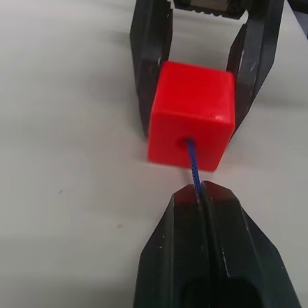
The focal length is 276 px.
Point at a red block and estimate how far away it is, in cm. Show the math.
Location: (192, 115)
Opposite edges: (152, 110), (234, 124)
Apparent size = √((234 − 152)² + (124 − 110)²) = 83 px
Real size ≈ 2.8 cm
Distance from the camera = focal length × real size ÷ apparent size = 276 × 2.8 ÷ 83 = 9.3 cm
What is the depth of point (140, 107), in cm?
11.2
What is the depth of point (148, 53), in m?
0.110
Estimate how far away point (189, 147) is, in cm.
10.1
